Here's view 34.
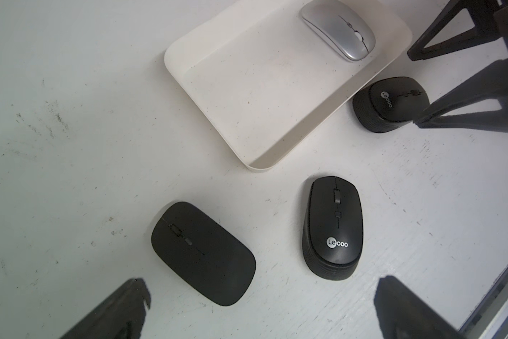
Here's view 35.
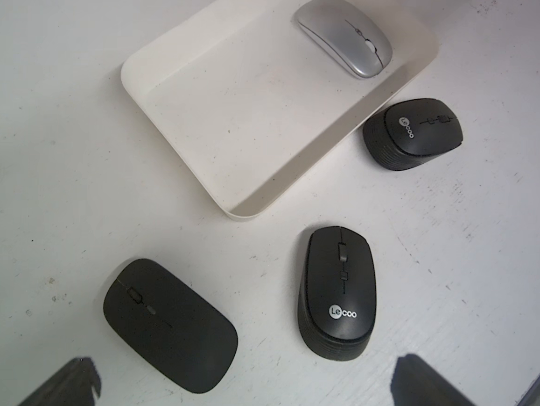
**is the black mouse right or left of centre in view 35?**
Left

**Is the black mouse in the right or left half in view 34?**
Right

